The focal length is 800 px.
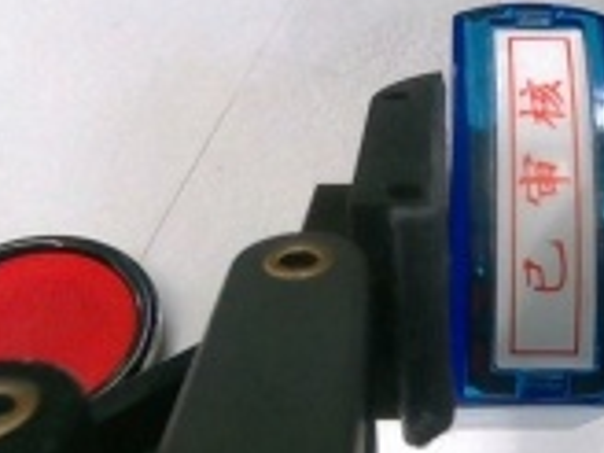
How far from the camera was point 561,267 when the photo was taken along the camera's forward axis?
9.5 centimetres

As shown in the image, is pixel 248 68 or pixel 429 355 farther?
pixel 248 68

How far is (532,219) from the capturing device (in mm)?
96

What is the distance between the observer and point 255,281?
0.260 ft

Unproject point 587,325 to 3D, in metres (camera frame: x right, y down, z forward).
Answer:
(0.035, 0.012, 0.095)

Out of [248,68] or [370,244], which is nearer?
[370,244]

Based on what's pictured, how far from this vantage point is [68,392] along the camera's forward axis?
0.070 m

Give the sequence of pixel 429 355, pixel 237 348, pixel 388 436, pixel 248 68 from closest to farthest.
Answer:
pixel 237 348, pixel 429 355, pixel 388 436, pixel 248 68

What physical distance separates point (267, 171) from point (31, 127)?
0.087m

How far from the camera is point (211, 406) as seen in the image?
0.210 ft

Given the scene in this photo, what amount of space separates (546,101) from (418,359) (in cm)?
3.7

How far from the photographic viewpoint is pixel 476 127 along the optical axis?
10.0cm

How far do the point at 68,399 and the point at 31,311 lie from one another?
197mm

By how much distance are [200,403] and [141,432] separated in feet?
0.058

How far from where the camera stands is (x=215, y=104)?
0.330 meters

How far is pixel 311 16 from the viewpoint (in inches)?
14.50

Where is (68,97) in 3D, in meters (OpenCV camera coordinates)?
(-0.087, -0.050, 0.331)

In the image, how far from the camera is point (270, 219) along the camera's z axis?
0.964 ft

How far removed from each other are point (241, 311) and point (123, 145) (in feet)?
0.822

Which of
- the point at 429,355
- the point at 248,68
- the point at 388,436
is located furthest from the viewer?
the point at 248,68

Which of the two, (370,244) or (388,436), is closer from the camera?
(370,244)

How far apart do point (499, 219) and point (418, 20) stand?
28.9cm

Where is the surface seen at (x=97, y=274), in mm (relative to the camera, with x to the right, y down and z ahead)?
(-61, 15, 264)
